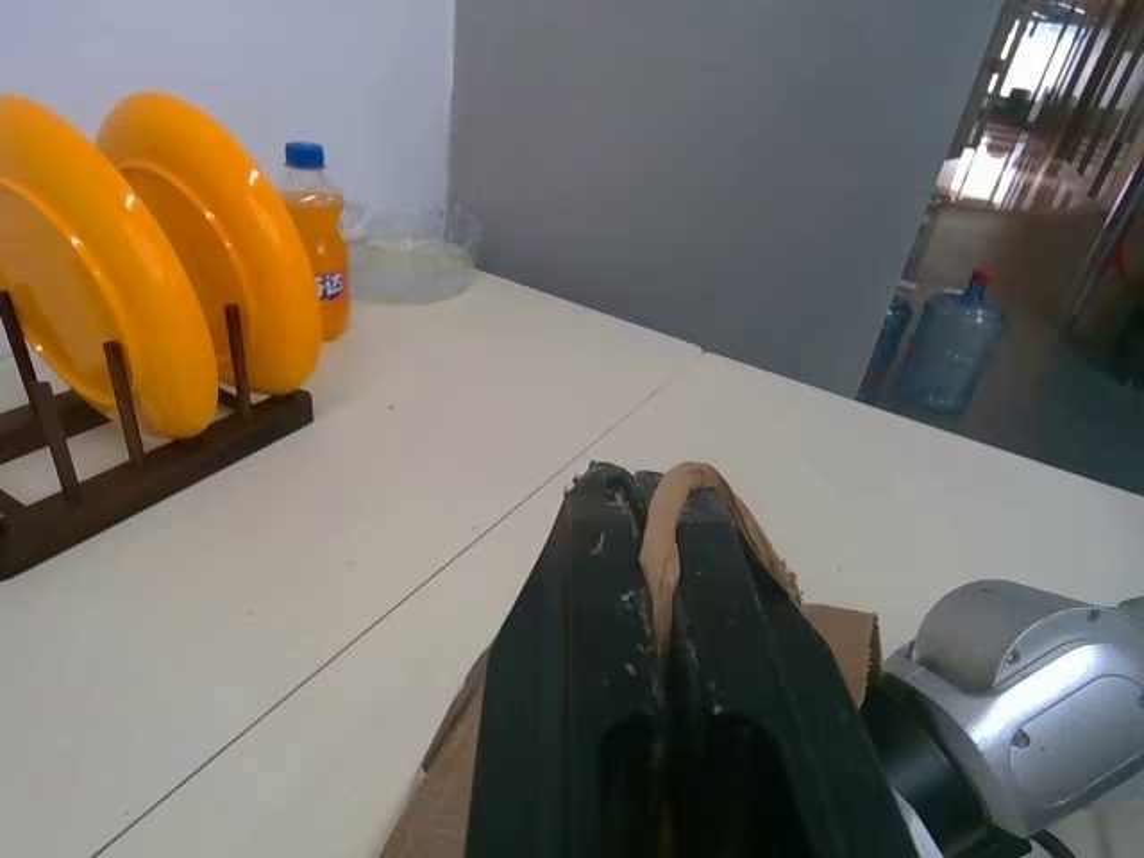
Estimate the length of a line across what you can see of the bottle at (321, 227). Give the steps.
Actual size ~ 14.4 cm
Opposite edges: (296, 142), (348, 317)
Size in pixels = sqrt((348 - 296)**2 + (317 - 142)**2) = 183 px
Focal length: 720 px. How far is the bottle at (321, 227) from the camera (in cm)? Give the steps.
Distance = focal length * actual size / size in pixels = 720 * 14.4 / 183 = 56.7 cm
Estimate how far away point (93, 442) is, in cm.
43.3
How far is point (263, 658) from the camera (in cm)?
32.1
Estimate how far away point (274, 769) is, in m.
0.28
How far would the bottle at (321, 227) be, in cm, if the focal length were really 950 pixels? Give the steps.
Distance = focal length * actual size / size in pixels = 950 * 14.4 / 183 = 74.8 cm
